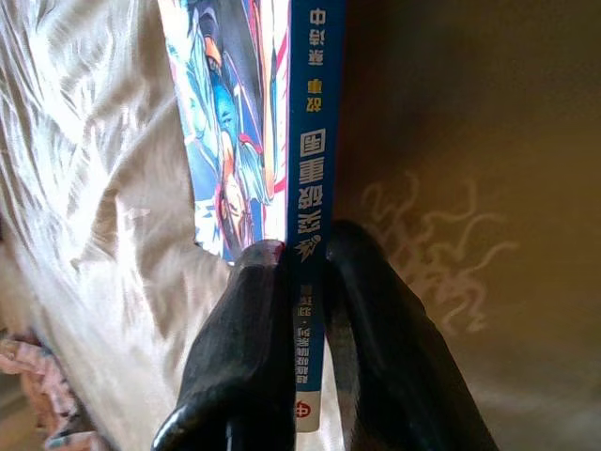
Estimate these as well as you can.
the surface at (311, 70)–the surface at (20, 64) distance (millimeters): 471
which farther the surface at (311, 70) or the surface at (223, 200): surface at (223, 200)
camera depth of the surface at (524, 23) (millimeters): 76
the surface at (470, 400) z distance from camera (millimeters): 59
